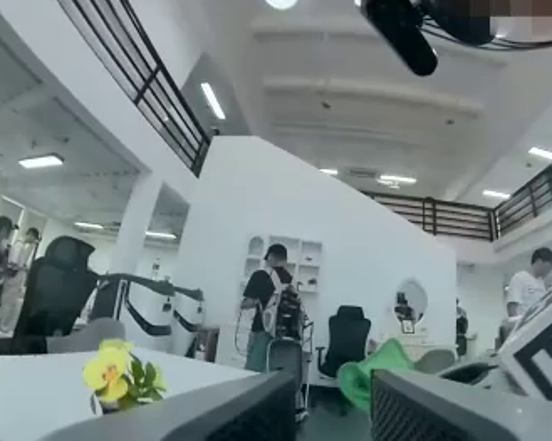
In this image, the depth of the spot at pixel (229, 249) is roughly 3.30 metres.
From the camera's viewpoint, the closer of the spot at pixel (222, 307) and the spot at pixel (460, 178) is the spot at pixel (222, 307).
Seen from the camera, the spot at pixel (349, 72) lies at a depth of 5.03 metres.
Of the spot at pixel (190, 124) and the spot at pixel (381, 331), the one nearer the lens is the spot at pixel (381, 331).
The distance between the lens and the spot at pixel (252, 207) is 3.49 metres.
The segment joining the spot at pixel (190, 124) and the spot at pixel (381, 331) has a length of 4.27 metres.
